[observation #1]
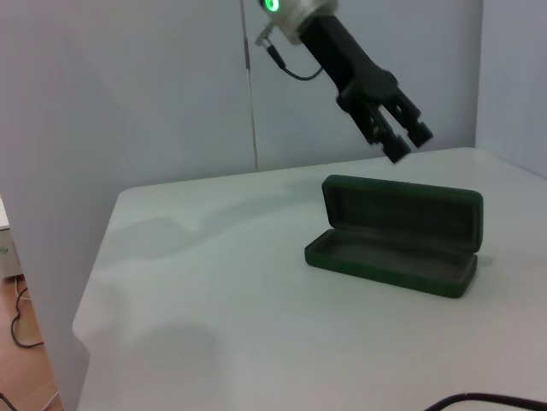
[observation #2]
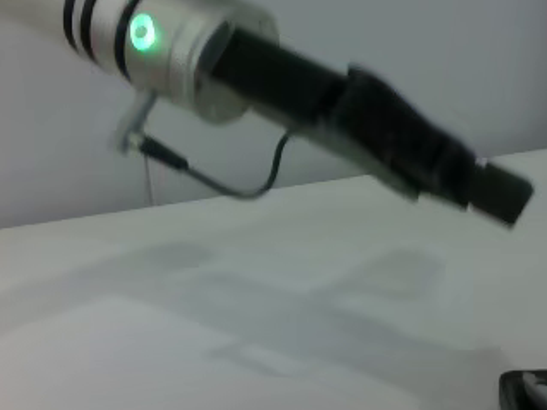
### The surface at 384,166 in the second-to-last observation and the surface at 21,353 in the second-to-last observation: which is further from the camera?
The surface at 21,353 in the second-to-last observation.

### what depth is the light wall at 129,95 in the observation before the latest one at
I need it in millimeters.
About 746mm.

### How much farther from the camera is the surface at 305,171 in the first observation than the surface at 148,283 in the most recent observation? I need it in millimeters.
169mm.

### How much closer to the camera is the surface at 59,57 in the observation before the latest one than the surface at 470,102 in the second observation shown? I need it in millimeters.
161mm.

